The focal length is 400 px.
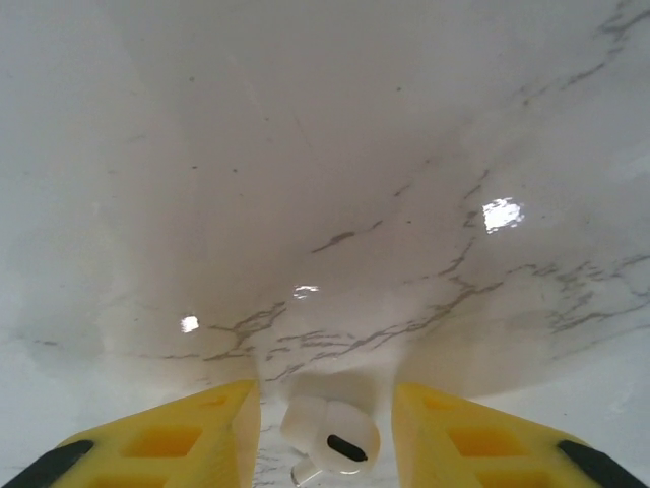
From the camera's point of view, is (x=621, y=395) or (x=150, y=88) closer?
(x=150, y=88)

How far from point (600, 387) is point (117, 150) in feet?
0.365

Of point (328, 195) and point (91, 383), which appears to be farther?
point (91, 383)

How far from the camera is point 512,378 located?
8.9 cm

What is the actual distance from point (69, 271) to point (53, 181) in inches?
0.76

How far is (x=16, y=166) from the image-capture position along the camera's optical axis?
0.068 metres

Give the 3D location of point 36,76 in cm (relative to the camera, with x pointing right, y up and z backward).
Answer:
(-4.4, 2.5, -6.0)

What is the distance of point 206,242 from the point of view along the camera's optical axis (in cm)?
7.4

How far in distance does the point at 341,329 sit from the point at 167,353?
40 mm

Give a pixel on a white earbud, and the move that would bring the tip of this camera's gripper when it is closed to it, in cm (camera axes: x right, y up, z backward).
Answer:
[330,435], offset (0.0, -0.6, 0.8)

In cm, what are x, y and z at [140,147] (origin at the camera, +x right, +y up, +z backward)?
(-3.1, 1.6, -6.5)

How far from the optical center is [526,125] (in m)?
0.061

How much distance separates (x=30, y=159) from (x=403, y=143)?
6.3cm

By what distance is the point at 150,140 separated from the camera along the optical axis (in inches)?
2.54

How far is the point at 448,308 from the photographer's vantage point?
79mm

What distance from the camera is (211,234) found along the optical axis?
2.87 inches

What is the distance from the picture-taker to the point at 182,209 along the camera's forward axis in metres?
0.071

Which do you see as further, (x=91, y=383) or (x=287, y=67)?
(x=91, y=383)
